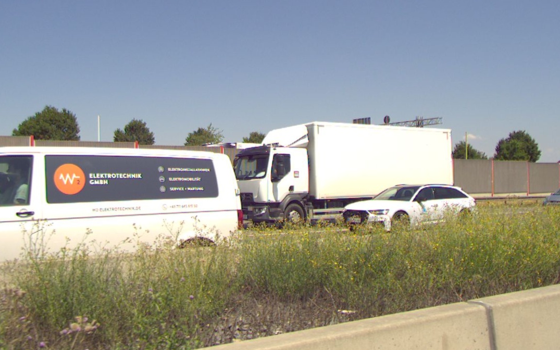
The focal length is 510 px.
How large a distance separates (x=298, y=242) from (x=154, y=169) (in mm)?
3306

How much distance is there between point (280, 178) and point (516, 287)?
489 cm

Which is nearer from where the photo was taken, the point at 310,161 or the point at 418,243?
the point at 418,243

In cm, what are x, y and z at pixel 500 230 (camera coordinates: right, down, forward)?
(191, 46, 476)

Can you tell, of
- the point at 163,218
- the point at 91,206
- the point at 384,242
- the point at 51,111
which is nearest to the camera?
the point at 384,242

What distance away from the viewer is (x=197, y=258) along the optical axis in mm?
3481

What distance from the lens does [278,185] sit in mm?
7933

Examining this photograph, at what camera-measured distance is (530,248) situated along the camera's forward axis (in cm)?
451

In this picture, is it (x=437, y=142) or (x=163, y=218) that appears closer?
(x=163, y=218)

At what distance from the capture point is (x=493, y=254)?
4.15m

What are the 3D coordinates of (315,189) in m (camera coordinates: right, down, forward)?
(1.20, 0.47, 18.12)

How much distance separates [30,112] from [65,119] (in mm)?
5239

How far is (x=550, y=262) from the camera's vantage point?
4.56 m

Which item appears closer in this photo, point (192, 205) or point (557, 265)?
point (557, 265)

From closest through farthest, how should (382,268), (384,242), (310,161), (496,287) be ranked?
(496,287), (382,268), (384,242), (310,161)

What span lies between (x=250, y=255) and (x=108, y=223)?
3.11m

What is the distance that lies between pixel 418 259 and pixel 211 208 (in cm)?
366

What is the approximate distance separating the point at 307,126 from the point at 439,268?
14.0 meters

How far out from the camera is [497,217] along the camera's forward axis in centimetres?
582

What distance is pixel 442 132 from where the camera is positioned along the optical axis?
2198 centimetres

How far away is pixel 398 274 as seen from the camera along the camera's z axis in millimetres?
4009

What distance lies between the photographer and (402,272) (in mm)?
3996

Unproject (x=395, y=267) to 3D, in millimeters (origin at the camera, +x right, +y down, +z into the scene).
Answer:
(864, 680, 4062)
